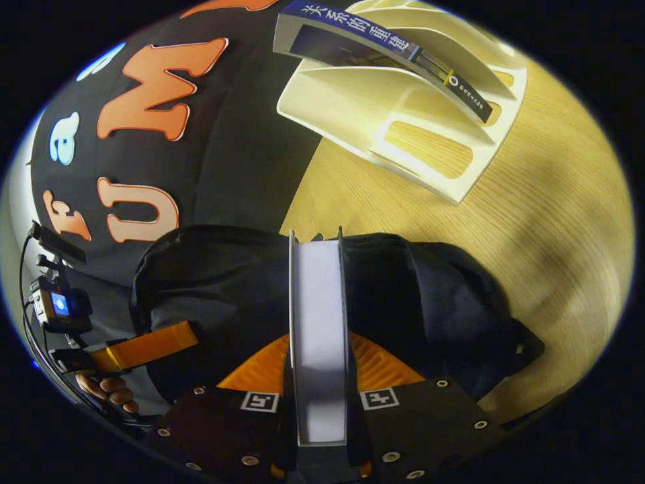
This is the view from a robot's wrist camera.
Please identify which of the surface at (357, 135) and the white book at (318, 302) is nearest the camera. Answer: white book at (318, 302)
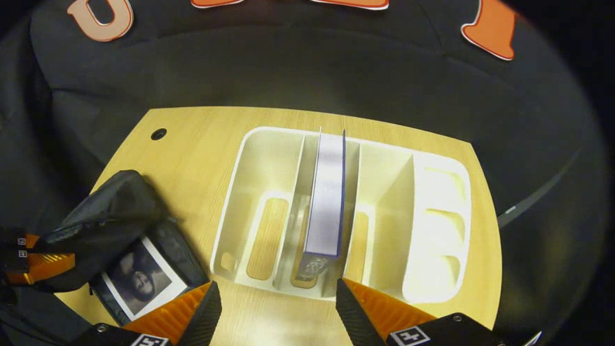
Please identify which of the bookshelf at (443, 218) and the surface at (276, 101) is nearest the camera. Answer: bookshelf at (443, 218)
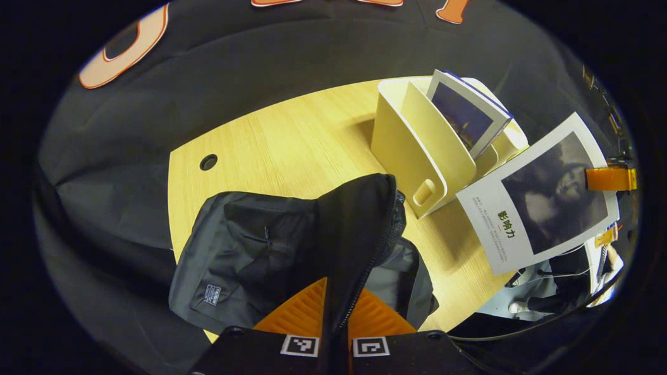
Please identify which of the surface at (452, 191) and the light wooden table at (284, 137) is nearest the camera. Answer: surface at (452, 191)
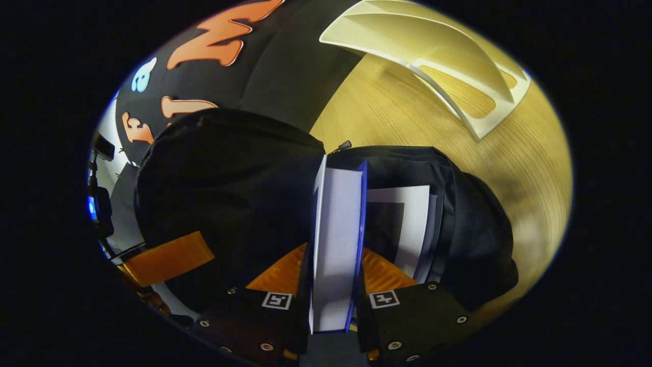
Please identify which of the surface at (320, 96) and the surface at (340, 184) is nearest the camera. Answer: surface at (340, 184)
